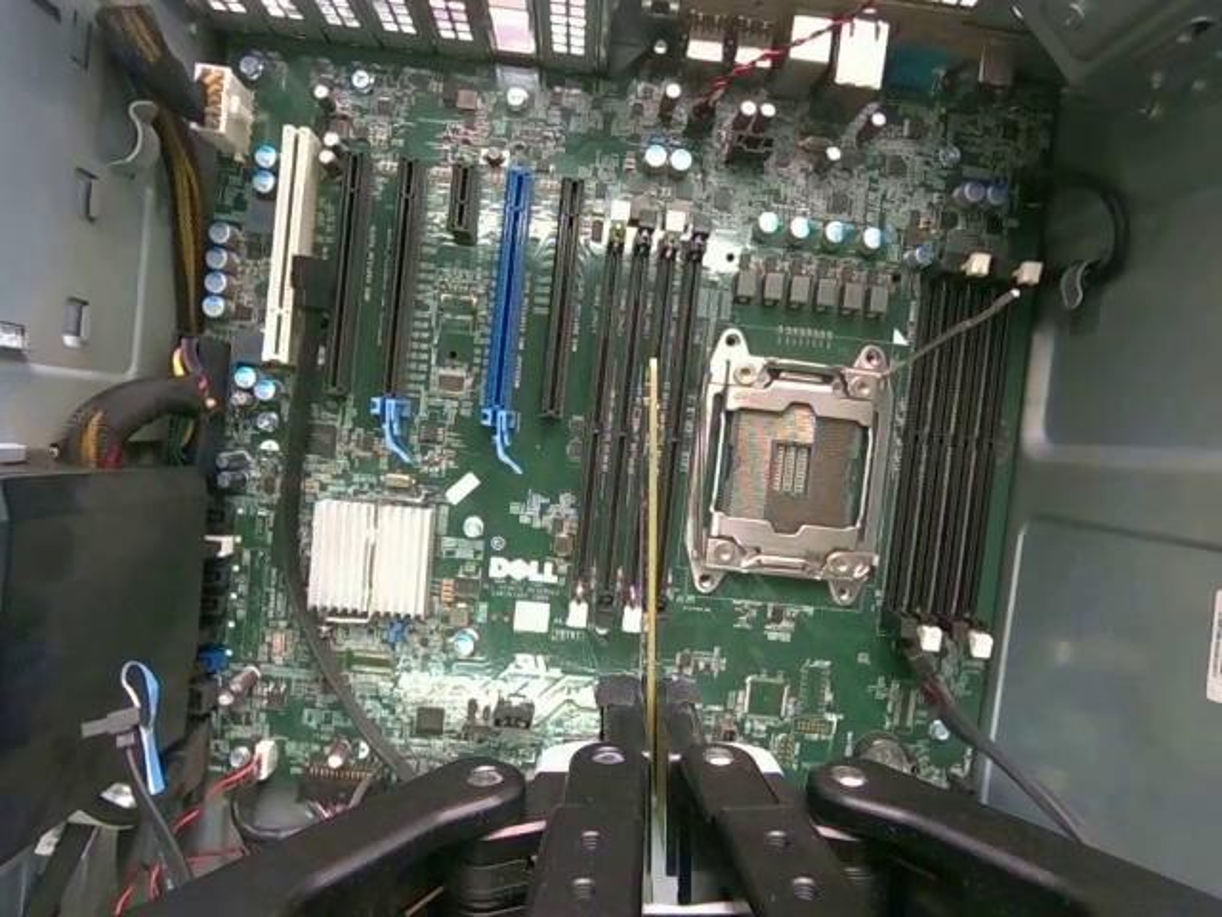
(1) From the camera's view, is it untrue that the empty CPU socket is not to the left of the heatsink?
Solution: no
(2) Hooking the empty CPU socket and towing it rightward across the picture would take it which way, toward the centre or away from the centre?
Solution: away from the centre
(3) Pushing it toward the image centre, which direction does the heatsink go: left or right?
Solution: right
